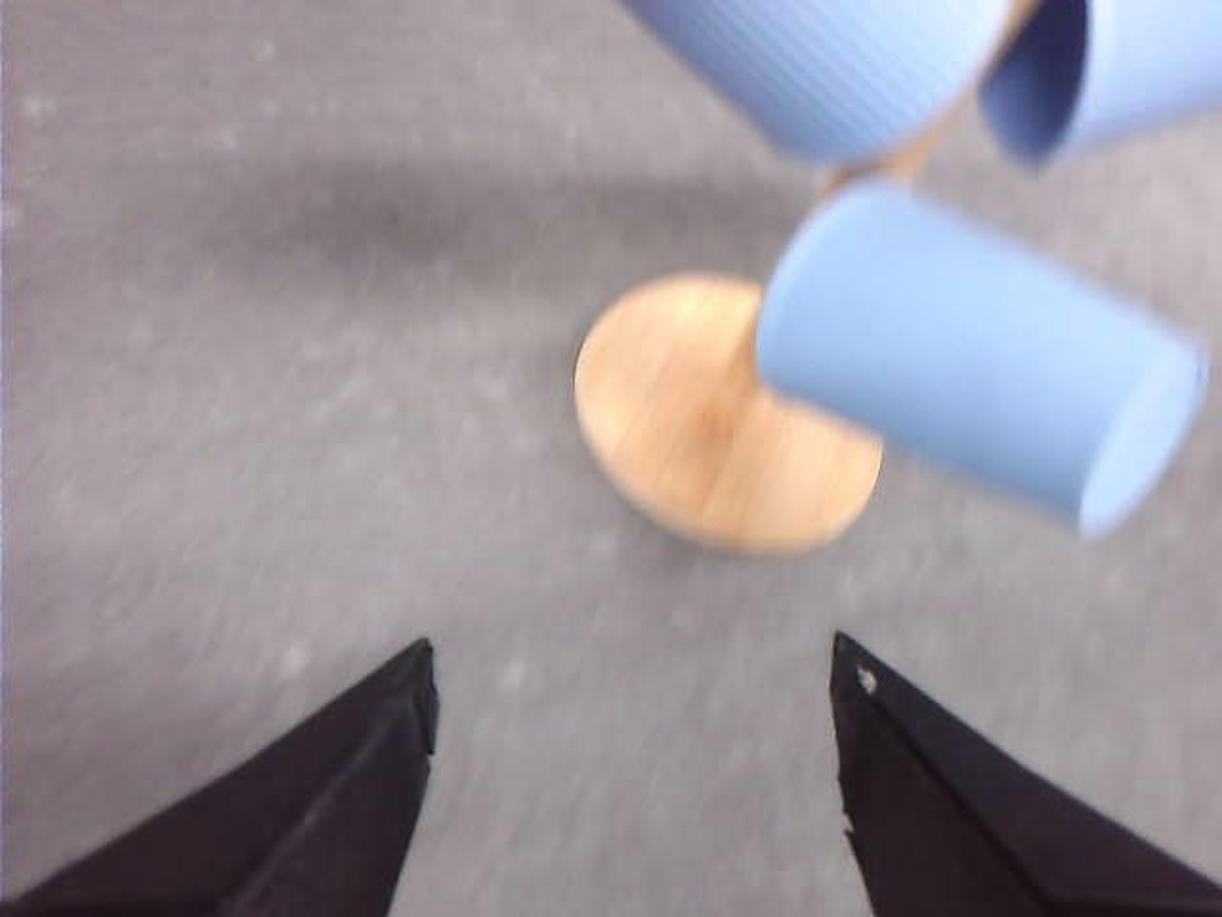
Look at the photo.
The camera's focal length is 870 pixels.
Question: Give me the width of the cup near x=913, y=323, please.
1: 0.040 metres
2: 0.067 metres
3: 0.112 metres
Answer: 2: 0.067 metres

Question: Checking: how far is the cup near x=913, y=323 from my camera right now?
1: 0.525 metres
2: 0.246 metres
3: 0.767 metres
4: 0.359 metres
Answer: 2: 0.246 metres

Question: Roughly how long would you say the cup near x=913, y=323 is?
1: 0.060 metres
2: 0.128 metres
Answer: 2: 0.128 metres

